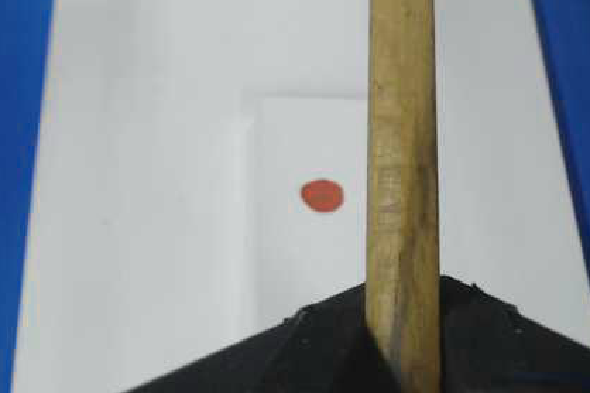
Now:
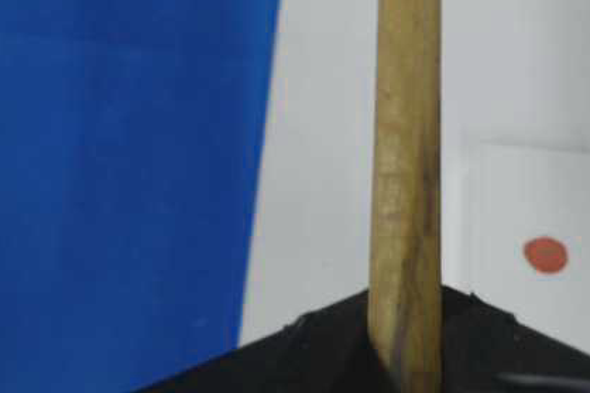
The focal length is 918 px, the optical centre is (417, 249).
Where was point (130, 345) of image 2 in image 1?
out of view
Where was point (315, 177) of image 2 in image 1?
[97, 134]
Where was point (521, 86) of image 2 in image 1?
[303, 43]
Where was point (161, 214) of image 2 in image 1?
out of view
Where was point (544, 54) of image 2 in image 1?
[325, 12]
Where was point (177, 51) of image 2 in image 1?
out of view
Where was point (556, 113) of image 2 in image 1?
[337, 67]
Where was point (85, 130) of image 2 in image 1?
out of view
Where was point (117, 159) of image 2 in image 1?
out of view
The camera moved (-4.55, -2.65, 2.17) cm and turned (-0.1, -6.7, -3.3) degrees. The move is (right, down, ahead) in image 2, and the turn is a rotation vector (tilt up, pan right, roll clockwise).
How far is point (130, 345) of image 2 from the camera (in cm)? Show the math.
Same point in image 1: out of view, so can't triangulate
Estimated depth: about 35.1 cm
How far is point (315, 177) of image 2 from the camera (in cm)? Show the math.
Same point in image 1: (97, 134)
Lens distortion: small
Corrected for the turn = (97, 134) rotated by (0.1, 6.7, 3.3) degrees = (220, 121)
Disparity in x = 220 - 315 = -95 px
Pixels from centre = 220 - 417 = -197 px
Depth = (focal length * move right - pixels from centre * move ahead) / disparity = (918 * (-4.55) - (-197) * 2.17) / (-95) = (-4176.9 - (-427.49)) / (-95) = -3749.41 / (-95) = 39.5 cm
